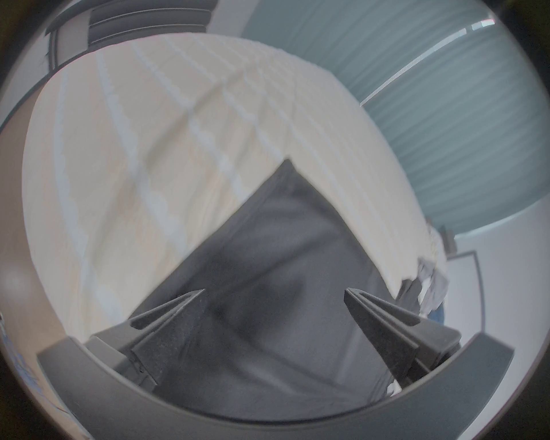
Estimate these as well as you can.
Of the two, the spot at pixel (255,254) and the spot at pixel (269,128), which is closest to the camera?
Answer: spot at pixel (255,254)
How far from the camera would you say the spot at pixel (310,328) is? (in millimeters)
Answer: 136
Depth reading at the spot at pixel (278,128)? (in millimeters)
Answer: 202
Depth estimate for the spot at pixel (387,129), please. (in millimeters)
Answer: 981
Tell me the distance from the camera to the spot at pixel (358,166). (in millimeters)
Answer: 316
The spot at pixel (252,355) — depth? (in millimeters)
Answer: 99
